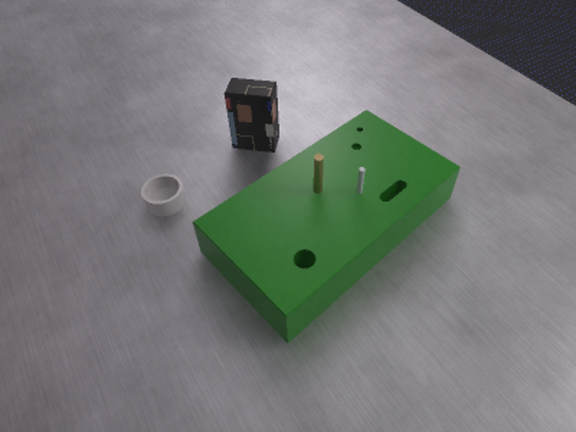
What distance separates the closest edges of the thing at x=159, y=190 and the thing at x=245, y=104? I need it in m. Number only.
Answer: 0.060
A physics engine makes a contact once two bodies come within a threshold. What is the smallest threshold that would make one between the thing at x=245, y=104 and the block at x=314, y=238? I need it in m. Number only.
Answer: 0.041
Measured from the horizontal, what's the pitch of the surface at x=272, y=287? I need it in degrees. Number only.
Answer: 1
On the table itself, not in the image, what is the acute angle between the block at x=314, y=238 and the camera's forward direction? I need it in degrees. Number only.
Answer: 50
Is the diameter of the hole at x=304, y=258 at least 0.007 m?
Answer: Yes
